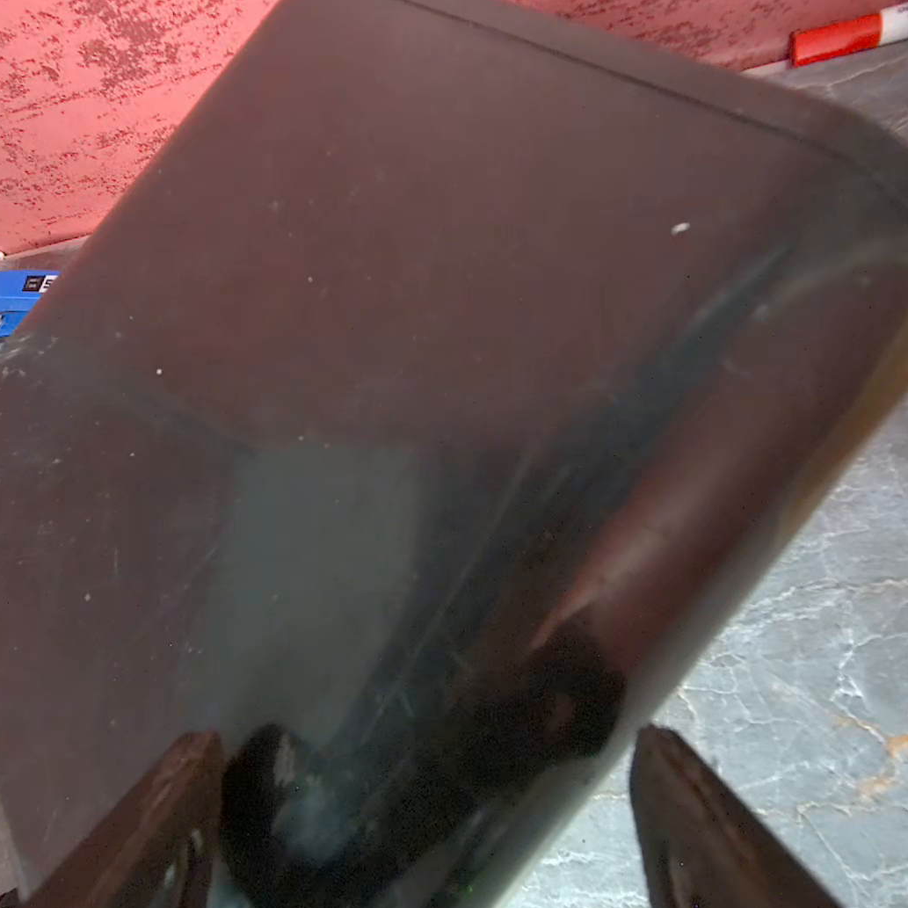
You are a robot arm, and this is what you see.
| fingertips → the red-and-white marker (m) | 0.386 |
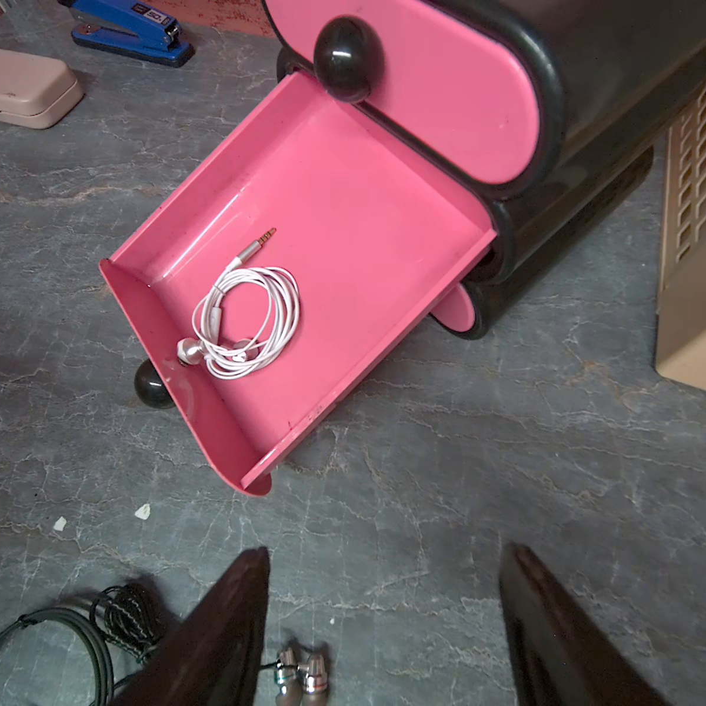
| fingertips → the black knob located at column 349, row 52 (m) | 0.178 |
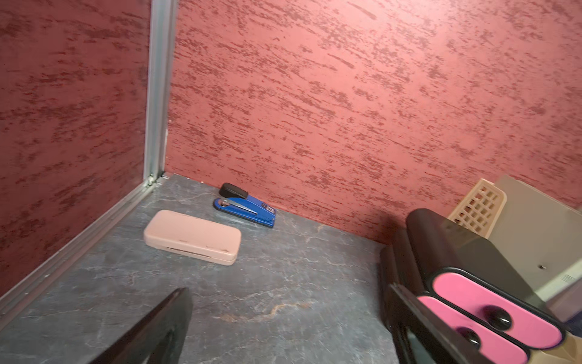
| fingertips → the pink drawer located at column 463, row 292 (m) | 0.377 |
